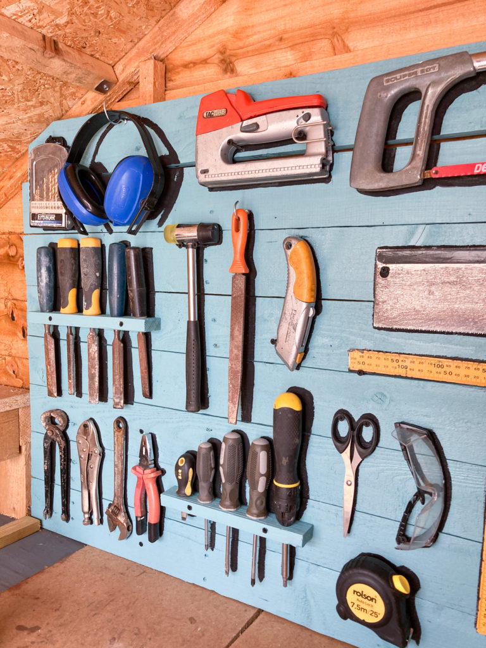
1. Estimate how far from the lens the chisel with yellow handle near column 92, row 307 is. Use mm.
1022mm.
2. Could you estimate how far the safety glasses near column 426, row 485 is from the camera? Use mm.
802mm.
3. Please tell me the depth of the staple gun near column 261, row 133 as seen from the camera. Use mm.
844mm.
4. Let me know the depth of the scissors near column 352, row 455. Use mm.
846mm.
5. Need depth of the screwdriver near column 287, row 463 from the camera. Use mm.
859mm.
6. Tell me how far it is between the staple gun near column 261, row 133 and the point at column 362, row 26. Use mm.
202mm.
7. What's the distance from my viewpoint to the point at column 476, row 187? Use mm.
762mm.
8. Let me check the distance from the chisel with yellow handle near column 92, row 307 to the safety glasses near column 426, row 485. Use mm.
557mm.
